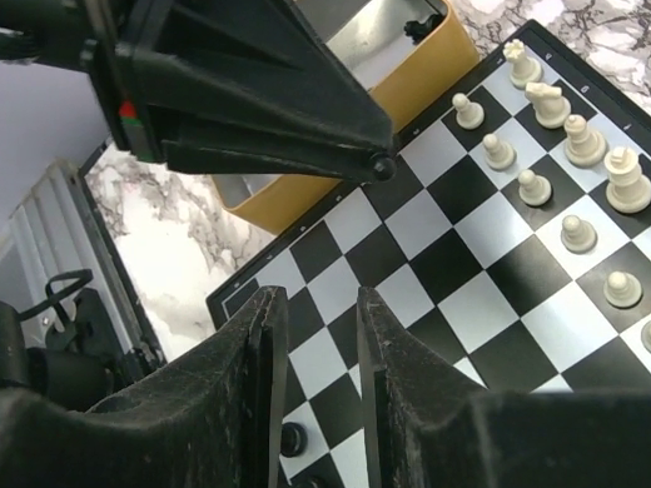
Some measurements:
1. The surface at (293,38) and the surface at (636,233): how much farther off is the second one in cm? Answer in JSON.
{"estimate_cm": 6.4}
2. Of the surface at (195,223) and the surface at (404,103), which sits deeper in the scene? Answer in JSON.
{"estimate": "surface at (195,223)"}
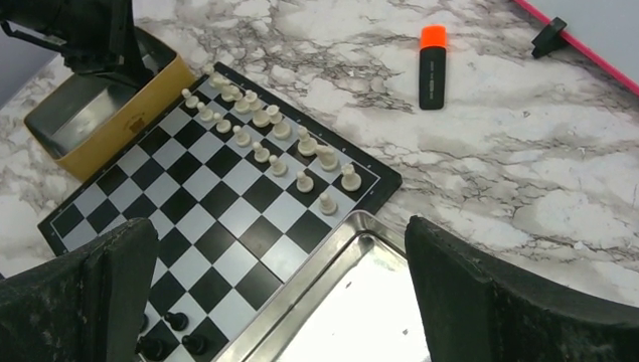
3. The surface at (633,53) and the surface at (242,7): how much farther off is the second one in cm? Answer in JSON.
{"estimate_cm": 22.0}
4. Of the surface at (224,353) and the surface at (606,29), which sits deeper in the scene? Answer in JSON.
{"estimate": "surface at (606,29)"}
